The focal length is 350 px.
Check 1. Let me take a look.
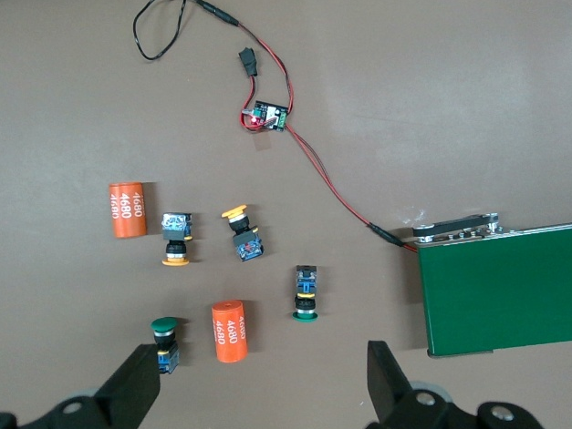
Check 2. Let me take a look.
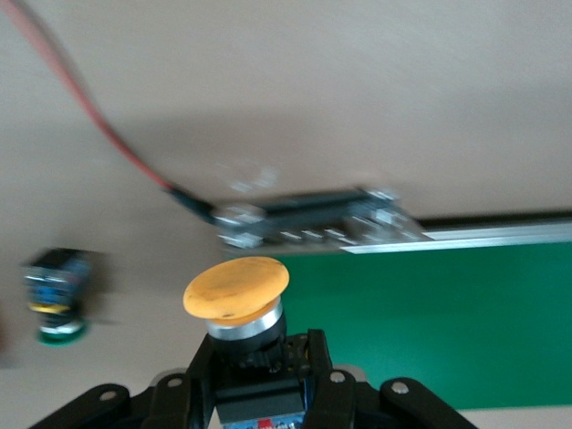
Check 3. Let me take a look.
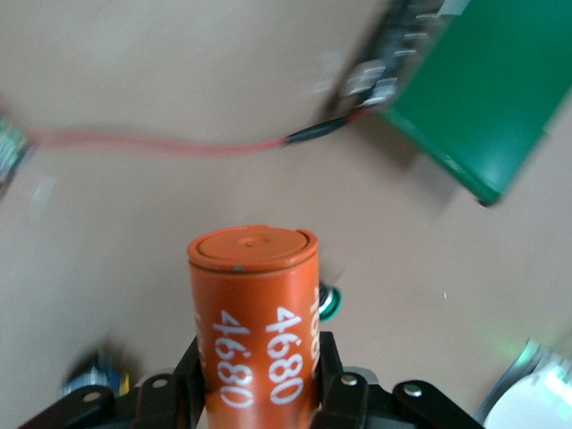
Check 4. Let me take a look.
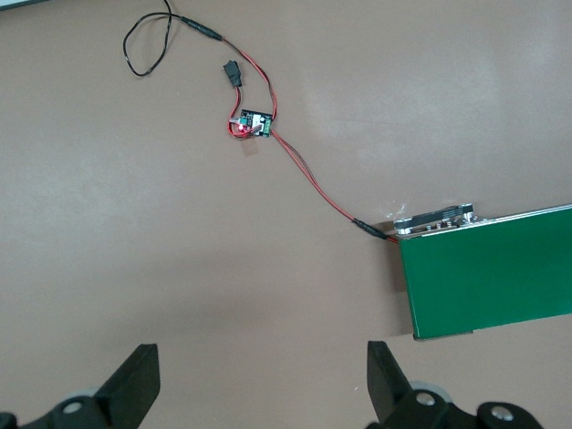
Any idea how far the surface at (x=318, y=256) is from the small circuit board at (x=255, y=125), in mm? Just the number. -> 229
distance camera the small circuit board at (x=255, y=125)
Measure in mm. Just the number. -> 544
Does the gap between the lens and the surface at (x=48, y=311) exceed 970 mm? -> No
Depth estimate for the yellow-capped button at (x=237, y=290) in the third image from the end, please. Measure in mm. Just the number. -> 130
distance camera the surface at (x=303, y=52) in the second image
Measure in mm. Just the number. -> 248
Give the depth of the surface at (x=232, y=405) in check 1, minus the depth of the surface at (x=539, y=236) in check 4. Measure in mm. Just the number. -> 88
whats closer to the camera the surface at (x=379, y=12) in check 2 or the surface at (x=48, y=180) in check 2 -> surface at (x=379, y=12) in check 2
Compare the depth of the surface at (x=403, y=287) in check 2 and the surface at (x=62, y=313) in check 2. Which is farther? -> surface at (x=62, y=313) in check 2
